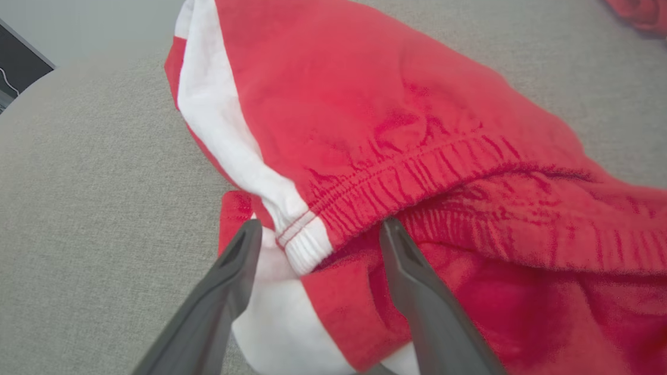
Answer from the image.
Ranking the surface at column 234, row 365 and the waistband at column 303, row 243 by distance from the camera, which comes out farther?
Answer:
The surface at column 234, row 365, by depth.
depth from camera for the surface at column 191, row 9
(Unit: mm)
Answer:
Approximately 142 millimeters.
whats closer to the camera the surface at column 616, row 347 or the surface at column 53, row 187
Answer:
Going with the surface at column 616, row 347.
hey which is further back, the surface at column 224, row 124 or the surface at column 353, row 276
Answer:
Farther: the surface at column 224, row 124
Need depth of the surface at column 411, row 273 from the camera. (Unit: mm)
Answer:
The surface at column 411, row 273 sits about 80 millimeters away.
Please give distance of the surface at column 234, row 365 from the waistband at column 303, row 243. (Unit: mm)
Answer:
Around 79 millimeters.
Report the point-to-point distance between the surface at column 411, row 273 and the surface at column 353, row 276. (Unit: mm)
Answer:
Roughly 23 millimeters in a straight line.
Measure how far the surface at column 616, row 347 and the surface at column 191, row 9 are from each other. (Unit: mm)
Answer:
I get 218 millimeters.
